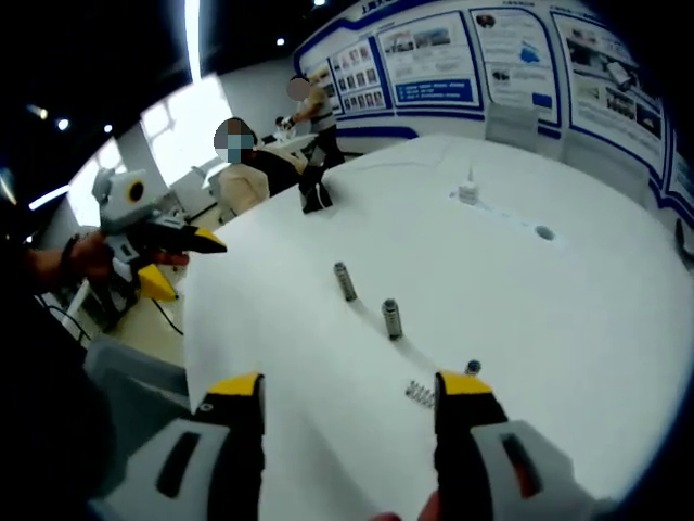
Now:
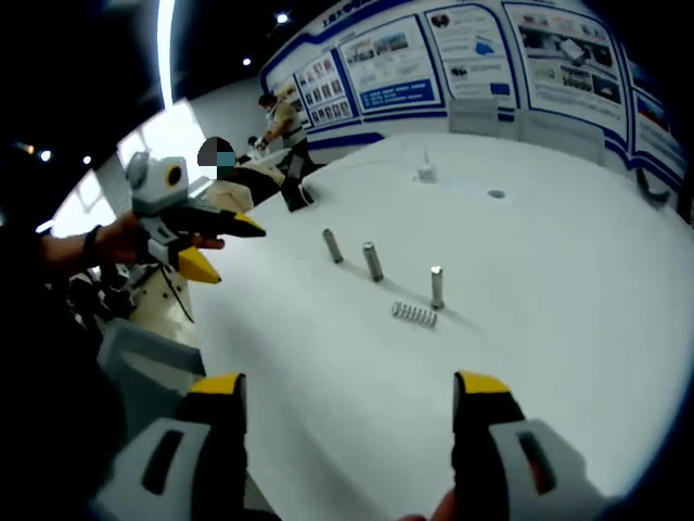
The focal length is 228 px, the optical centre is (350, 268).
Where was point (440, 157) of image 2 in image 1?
[481, 172]
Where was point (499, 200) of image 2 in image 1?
[547, 241]
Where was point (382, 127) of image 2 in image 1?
[415, 123]
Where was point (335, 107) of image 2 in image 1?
[368, 97]
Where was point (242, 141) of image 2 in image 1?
[269, 120]
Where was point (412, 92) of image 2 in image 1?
[450, 91]
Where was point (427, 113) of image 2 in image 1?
[464, 114]
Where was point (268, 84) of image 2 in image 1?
[301, 65]
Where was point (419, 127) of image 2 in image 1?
[453, 128]
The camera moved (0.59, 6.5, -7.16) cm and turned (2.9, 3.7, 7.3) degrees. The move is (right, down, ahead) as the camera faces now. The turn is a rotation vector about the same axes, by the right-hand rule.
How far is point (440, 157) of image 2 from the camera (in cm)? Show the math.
In image 1: (481, 172)
Lens distortion: too large to triangulate
Depth by eye ≈ 60.9 cm
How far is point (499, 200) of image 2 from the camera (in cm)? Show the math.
In image 1: (547, 241)
Lens distortion: too large to triangulate
Depth by eye ≈ 36.3 cm
